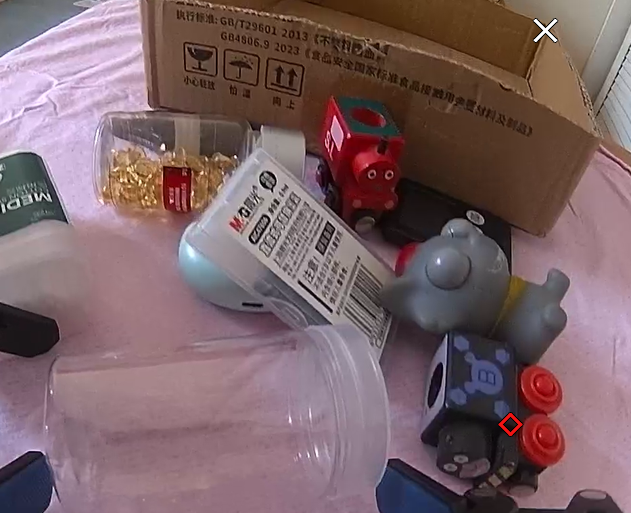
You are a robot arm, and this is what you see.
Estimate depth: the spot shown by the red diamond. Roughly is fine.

About 0.16 meters

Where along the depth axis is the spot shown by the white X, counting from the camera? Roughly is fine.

About 0.40 meters

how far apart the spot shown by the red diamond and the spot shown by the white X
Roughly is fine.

About 0.39 meters

